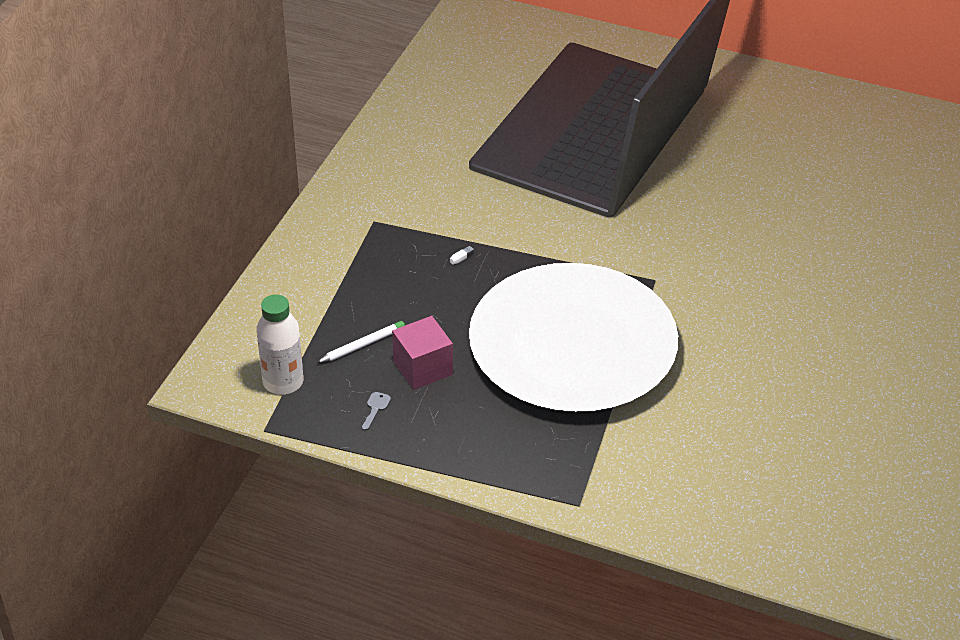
Q1. Which is closer: the laptop at pixel <592, 115>, the key at pixel <376, 406>?
A1. The key.

Q2. Now determine: the block at pixel <422, 352> or pixel <691, 105>, which is farther from the camera?
A2. Pixel <691, 105>.

Q3. Camera distance of pixel <181, 224>? No need to be exact.
A3. 2.6 meters.

Q4. Where along the depth axis is the pen at pixel <361, 343>, counting from the camera? No need to be exact.
A4. 2.0 meters.

Q5. How far back from the lens is pixel <852, 223>? No need to be exact.
A5. 2.2 meters.

